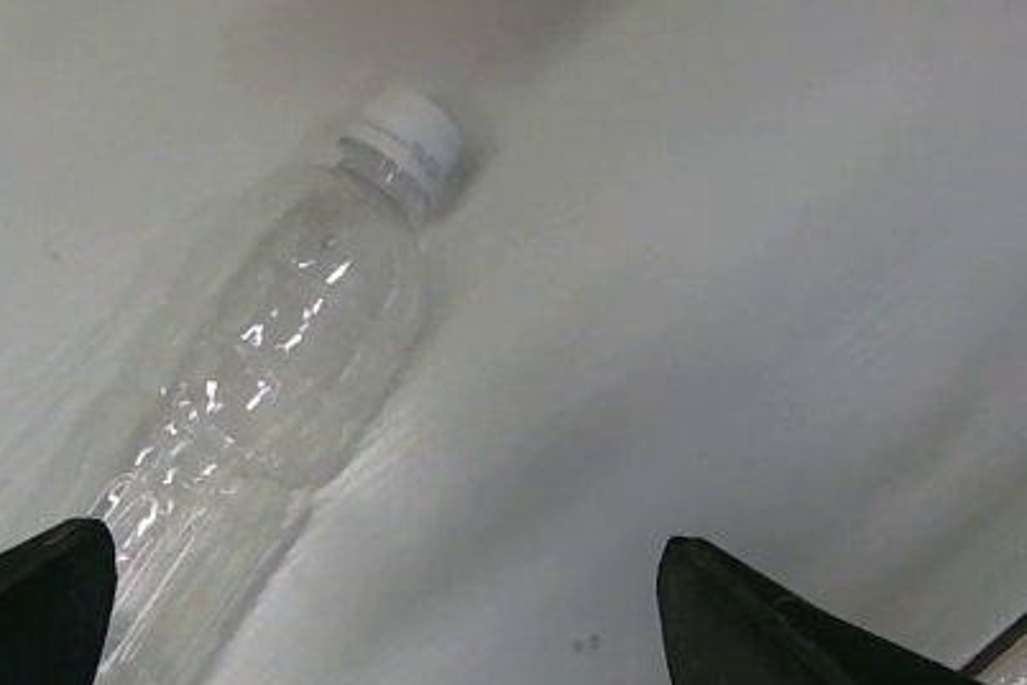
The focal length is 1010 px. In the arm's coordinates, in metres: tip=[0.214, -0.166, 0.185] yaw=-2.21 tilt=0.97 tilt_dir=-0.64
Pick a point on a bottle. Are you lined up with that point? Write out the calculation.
Bottle: pixel (295, 356)
Spot straight below the gripper: (405, 534)
Offset right in the picture ≈ -0.035 m
Offset up in the picture ≈ 0.056 m
Picture right, in the arm's axes = (cos(yaw), sin(yaw)) = (cos(-2.21), sin(-2.21)) = (-0.597, -0.803)
Picture up, in the arm's axes = (-sin(yaw), cos(yaw)) = (0.803, -0.597)
Move = offset right × picture right + offset up × picture up = -0.035 × (-0.597, -0.803) + 0.056 × (0.803, -0.597) = (0.066, -0.005) m
New position = tip + move = (0.214, -0.166) + (0.066, -0.005) = (0.280, -0.171) m
Length of the move = √(0.066² + (-0.005)²) = 0.066 m
Lined up (within 0.02 m)? 0.066 ≥ 0.02, so no
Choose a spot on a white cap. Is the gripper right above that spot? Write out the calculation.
White cap: pixel (402, 126)
Spot straight below the gripper: (405, 534)
Offset right in the picture ≈ -0.001 m
Offset up in the picture ≈ 0.115 m
Picture right, in the arm's axes = (cos(yaw), sin(yaw)) = (cos(-2.21), sin(-2.21)) = (-0.597, -0.803)
Picture up, in the arm's axes = (-sin(yaw), cos(yaw)) = (0.803, -0.597)
Move = offset right × picture right + offset up × picture up = -0.001 × (-0.597, -0.803) + 0.115 × (0.803, -0.597) = (0.093, -0.068) m
New position = tip + move = (0.214, -0.166) + (0.093, -0.068) = (0.307, -0.234) m
Length of the move = √(0.093² + (-0.068)²) = 0.115 m
Lined up (within 0.02 m)? 0.115 ≥ 0.02, so no
